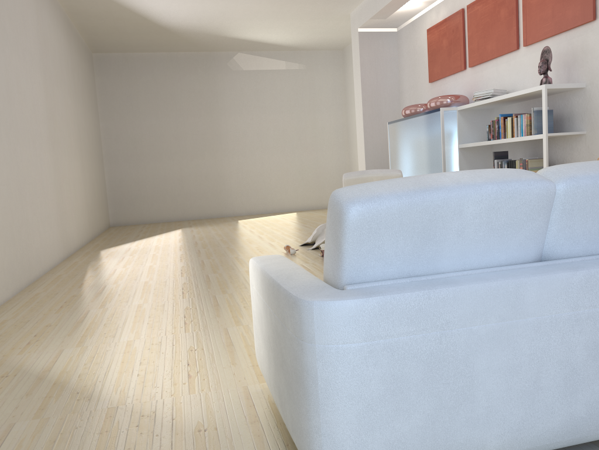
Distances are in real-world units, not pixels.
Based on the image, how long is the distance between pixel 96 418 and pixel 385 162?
25.3 feet

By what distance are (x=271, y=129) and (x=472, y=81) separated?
5570mm

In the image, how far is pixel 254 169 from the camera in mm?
11608

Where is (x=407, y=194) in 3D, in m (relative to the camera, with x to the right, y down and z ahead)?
(0.28, -0.08, 1.36)

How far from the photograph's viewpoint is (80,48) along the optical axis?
9141 mm

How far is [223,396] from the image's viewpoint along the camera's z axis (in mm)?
2106

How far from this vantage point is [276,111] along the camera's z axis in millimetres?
11619

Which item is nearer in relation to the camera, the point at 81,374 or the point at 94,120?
the point at 81,374

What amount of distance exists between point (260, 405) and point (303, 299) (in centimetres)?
89

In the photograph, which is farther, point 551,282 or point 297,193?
point 297,193

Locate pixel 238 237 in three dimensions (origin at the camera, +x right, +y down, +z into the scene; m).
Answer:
(-0.88, 0.18, 7.54)

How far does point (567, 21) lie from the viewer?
5142 mm

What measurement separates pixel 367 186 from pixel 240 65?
1060 centimetres

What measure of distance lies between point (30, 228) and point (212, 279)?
198 centimetres

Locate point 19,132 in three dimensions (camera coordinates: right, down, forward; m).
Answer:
(-2.69, -0.89, 4.98)

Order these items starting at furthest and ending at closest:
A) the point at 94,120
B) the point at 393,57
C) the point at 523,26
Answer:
1. the point at 94,120
2. the point at 393,57
3. the point at 523,26

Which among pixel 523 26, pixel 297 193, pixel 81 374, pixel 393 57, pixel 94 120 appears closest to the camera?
pixel 81 374

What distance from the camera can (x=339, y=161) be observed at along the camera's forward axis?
12.1 m

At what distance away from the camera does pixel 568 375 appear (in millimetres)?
1425

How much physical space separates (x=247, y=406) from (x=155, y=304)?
6.45 feet

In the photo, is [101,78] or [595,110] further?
[101,78]

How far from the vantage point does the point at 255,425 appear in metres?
1.85

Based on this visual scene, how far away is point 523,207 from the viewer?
144cm
